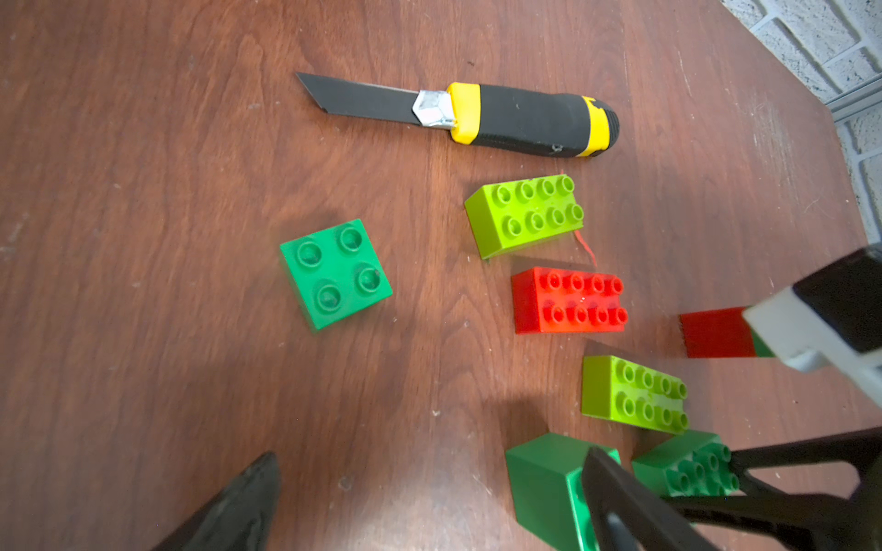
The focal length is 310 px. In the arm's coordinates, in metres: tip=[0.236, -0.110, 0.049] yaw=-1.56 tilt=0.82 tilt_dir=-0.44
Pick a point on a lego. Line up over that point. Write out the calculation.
Lego: pixel (338, 278)
Going straight down, the gripper lands at: (394, 434)
Offset right in the image ≈ -0.030 m
Offset up in the image ≈ 0.055 m
Image right, in the arm's axes = (cos(yaw), sin(yaw)) = (cos(-1.56), sin(-1.56)) = (0.011, -1.000)
Image up, in the arm's axes = (-sin(yaw), cos(yaw)) = (1.000, 0.011)
Move = offset right · image right + offset up · image up = -0.030 · (0.011, -1.000) + 0.055 · (1.000, 0.011) = (0.055, 0.031) m
Target = tip + move = (0.236, -0.110) + (0.055, 0.031) = (0.291, -0.079) m
Length of the move = √(0.055² + 0.031²) = 0.063 m
Lined up before the move (within 0.02 m)? 0.063 ≥ 0.02, so no
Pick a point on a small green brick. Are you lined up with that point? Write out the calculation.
Small green brick: pixel (629, 393)
Going straight down, the gripper lands at: (394, 434)
Offset right in the image ≈ 0.128 m
Offset up in the image ≈ 0.013 m
Image right, in the arm's axes = (cos(yaw), sin(yaw)) = (cos(-1.56), sin(-1.56)) = (0.011, -1.000)
Image up, in the arm's axes = (-sin(yaw), cos(yaw)) = (1.000, 0.011)
Move = offset right · image right + offset up · image up = 0.128 · (0.011, -1.000) + 0.013 · (1.000, 0.011) = (0.014, -0.128) m
Target = tip + move = (0.236, -0.110) + (0.014, -0.128) = (0.250, -0.238) m
Length of the move = √(0.014² + (-0.128)²) = 0.129 m
Lined up (within 0.02 m)? 0.129 ≥ 0.02, so no
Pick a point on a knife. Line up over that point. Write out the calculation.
Knife: pixel (525, 121)
Going straight down, the gripper lands at: (394, 434)
Offset right in the image ≈ 0.068 m
Offset up in the image ≈ 0.155 m
Image right, in the arm's axes = (cos(yaw), sin(yaw)) = (cos(-1.56), sin(-1.56)) = (0.011, -1.000)
Image up, in the arm's axes = (-sin(yaw), cos(yaw)) = (1.000, 0.011)
Move = offset right · image right + offset up · image up = 0.068 · (0.011, -1.000) + 0.155 · (1.000, 0.011) = (0.156, -0.066) m
Target = tip + move = (0.236, -0.110) + (0.156, -0.066) = (0.392, -0.176) m
Length of the move = √(0.156² + (-0.066)²) = 0.169 m
Lined up before the move (within 0.02 m)? 0.169 ≥ 0.02, so no
